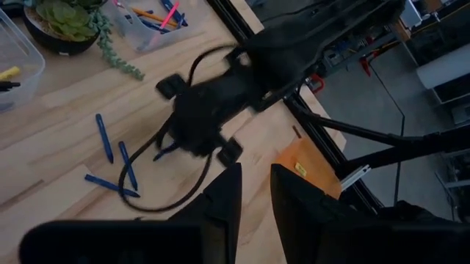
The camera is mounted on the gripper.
the blue pen at (100, 123) along-axis offset from fingertips: 28.2 cm
the blue pen at (100, 123) sideways distance from gripper: 24.0 cm left
